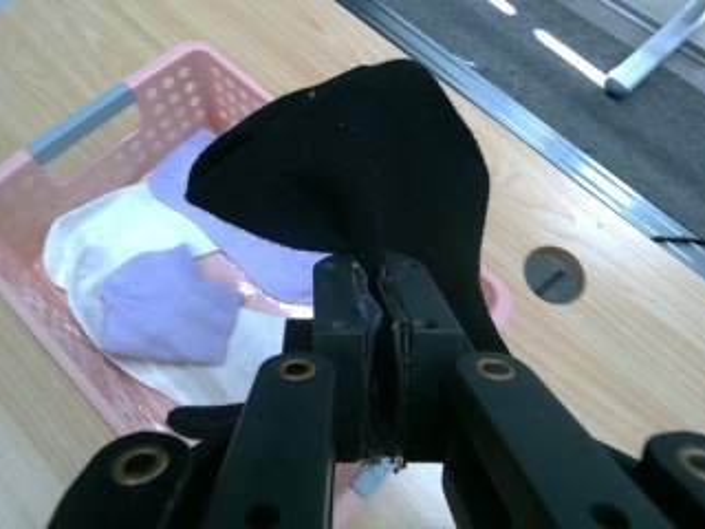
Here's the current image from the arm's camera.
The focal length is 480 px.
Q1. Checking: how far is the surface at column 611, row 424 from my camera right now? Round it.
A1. I'd estimate 35 centimetres.

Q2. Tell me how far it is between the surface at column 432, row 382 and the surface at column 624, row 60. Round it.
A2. Approximately 153 centimetres.

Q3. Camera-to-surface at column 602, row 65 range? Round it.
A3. The depth is 130 centimetres.

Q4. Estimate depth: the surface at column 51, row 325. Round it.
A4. Depth: 28 centimetres.

